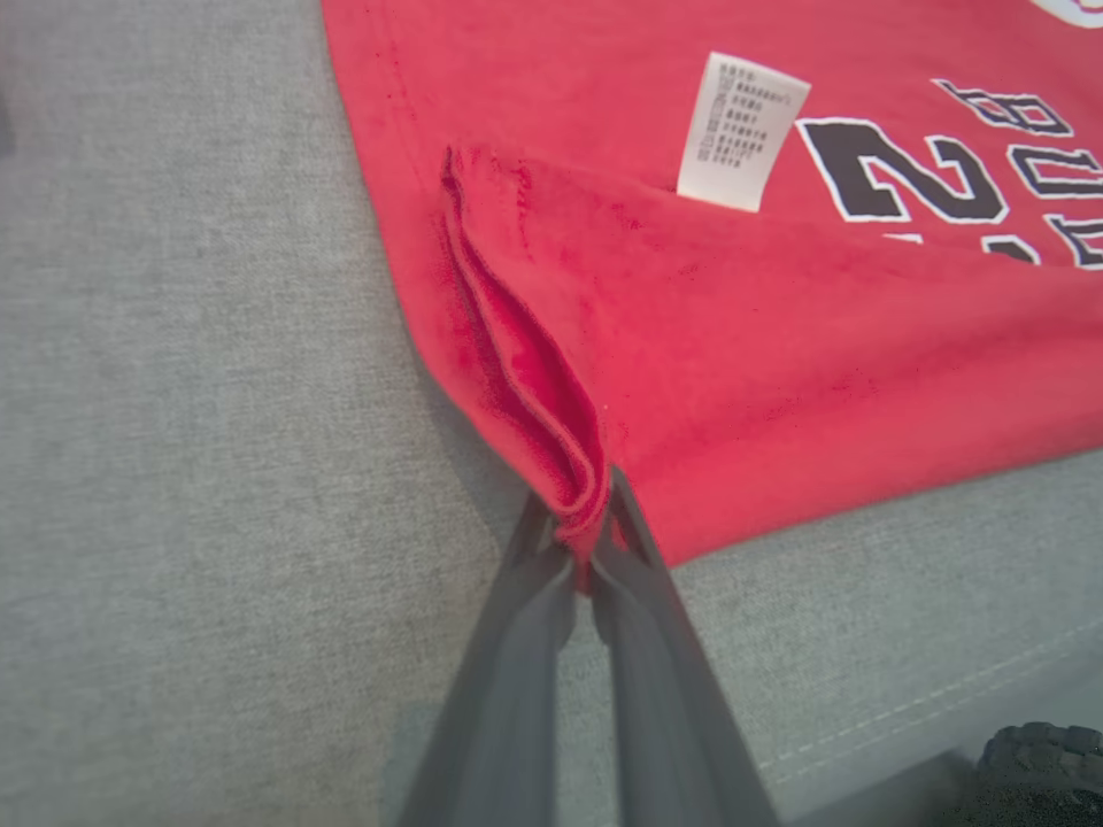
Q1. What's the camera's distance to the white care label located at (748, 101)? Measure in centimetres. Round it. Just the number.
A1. 13

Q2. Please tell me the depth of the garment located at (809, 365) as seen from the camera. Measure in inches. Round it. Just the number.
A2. 6

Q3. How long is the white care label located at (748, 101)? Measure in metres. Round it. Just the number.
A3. 0.03

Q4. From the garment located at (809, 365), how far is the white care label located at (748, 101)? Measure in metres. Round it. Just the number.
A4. 0.06

